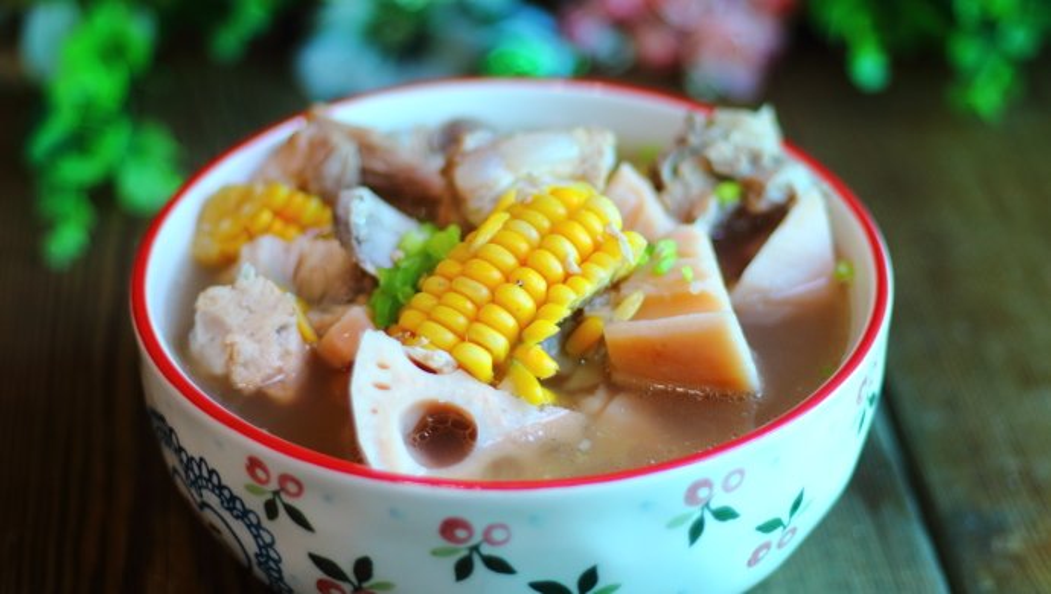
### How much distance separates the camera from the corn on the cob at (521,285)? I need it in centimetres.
Estimated at 43.0 centimetres.

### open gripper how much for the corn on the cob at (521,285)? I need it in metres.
It's about 0.038 metres across.

